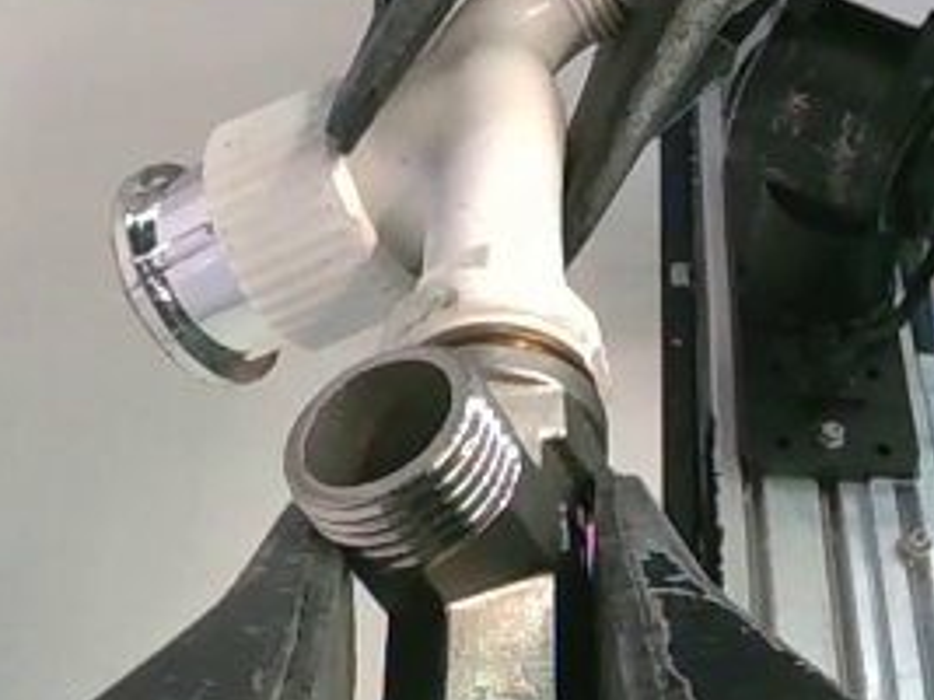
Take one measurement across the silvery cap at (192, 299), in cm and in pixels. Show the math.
Real size ≈ 3.4 cm
Edges: (137, 175), (229, 383)
Apparent size = √((229 - 137)² + (383 - 175)²) = 227 px
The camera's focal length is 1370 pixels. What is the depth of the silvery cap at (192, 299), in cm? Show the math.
Depth = focal length × real size / apparent size = 1370 × 3.4 / 227 = 20.5 cm
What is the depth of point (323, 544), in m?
0.123
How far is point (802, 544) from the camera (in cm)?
52.3
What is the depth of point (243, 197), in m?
0.192
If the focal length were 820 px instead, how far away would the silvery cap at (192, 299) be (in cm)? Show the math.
Depth = focal length × real size / apparent size = 820 × 3.4 / 227 = 12.3 cm
